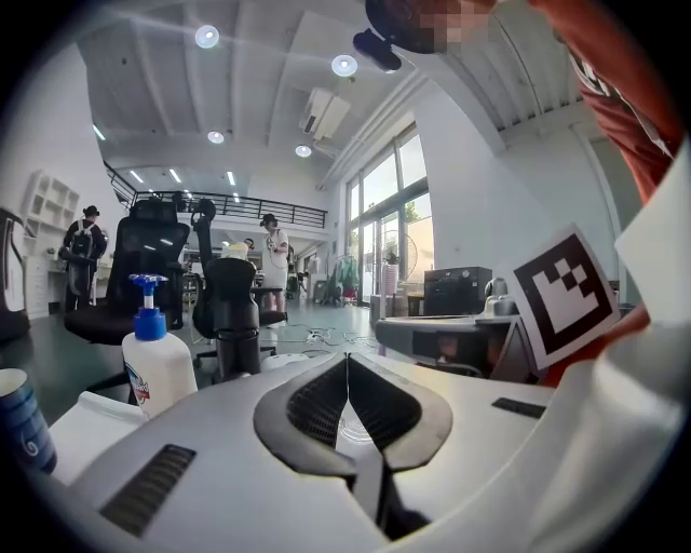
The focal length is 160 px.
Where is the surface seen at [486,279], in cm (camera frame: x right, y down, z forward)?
(143.1, 5.5, 133.9)

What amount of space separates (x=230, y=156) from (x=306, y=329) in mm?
7048

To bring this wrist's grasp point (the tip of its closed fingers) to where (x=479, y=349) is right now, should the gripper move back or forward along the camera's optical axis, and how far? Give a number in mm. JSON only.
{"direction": "back", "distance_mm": 25}

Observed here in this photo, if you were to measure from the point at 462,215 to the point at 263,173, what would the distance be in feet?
21.989

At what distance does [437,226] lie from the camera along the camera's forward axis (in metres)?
2.397

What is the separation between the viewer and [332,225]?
6.280m

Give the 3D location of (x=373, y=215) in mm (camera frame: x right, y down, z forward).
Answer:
(828, -1644, 4435)

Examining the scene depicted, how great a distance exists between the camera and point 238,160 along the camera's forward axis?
4942 mm

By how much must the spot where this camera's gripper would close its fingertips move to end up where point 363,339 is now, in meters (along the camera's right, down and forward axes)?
(0.239, 0.777, 1.857)

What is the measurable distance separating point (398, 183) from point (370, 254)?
1.986 meters

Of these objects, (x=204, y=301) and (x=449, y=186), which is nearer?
(x=204, y=301)

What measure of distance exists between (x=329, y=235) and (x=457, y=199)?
4897 mm

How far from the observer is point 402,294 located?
270.4 cm

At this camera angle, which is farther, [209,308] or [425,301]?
[425,301]

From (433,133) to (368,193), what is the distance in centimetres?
266.8

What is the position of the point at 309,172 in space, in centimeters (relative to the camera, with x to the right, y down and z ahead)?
(-145.5, -432.0, 625.4)

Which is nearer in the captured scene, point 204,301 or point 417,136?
point 204,301

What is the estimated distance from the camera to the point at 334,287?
16.787 feet

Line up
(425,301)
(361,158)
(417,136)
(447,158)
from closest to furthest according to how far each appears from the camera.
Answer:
(425,301) → (447,158) → (417,136) → (361,158)

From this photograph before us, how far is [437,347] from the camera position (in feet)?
0.353

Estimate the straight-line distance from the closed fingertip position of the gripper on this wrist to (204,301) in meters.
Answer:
1.101

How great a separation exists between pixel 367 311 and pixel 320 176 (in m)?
5.981

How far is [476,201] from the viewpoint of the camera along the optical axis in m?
1.804

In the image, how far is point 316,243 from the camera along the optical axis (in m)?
7.058

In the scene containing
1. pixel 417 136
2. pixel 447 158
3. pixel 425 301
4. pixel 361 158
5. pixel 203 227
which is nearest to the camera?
pixel 203 227

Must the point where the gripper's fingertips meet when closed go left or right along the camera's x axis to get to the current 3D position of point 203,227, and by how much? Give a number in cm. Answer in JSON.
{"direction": "left", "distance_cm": 80.6}

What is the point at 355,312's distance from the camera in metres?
3.740
